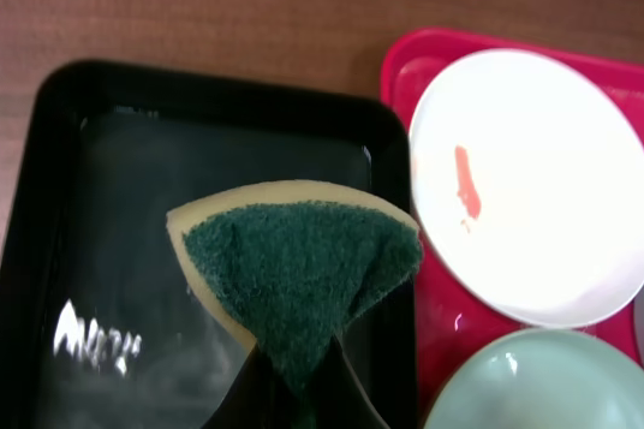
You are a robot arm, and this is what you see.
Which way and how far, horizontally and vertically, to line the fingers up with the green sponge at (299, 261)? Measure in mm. Right 1 millimetre / up 31 millimetres
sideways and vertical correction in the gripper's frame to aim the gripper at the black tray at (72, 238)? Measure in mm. Left 119 millimetres / down 29 millimetres
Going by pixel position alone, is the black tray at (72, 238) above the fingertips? Yes
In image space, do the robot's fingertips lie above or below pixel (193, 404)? Above
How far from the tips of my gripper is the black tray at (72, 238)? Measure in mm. 162 millimetres
